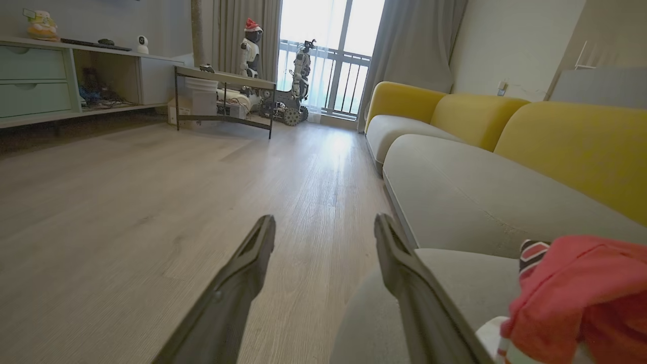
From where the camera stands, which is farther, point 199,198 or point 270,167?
point 270,167

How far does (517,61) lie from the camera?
1.96 m

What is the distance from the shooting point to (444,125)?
2.29 metres

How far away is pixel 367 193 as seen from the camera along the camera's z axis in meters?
1.45

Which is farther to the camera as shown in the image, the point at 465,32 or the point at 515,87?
the point at 465,32

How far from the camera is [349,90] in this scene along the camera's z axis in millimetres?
3849

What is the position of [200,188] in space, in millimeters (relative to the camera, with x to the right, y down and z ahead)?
(-564, 36, 1159)

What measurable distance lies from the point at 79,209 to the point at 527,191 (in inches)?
56.34

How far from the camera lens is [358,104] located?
3.89 metres

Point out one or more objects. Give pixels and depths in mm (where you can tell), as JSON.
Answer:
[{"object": "cabinet", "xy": [51, 76], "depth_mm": 1196}, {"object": "low table", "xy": [232, 79]}]

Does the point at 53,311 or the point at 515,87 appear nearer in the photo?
the point at 53,311

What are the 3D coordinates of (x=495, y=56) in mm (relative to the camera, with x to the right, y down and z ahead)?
(1623, -1158, 2300)

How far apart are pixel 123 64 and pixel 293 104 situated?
1827 mm

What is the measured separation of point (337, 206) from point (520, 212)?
788 mm

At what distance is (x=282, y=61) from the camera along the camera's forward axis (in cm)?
351.2

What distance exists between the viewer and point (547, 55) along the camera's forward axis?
165.0 cm

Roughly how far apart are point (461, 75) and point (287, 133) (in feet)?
7.18

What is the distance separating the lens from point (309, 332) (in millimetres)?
580
